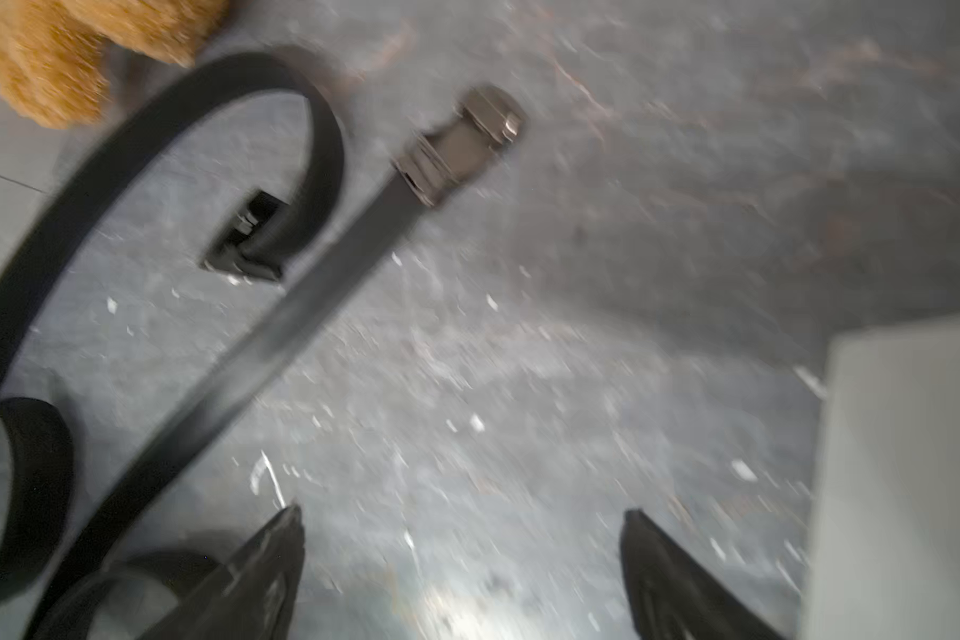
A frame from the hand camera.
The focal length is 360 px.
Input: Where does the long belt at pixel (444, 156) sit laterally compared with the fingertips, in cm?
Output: left by 2.0
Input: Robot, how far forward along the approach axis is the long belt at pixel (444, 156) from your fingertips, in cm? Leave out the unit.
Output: 19.0
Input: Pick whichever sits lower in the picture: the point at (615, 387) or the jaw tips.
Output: the jaw tips
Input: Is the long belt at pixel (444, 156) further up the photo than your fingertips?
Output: yes
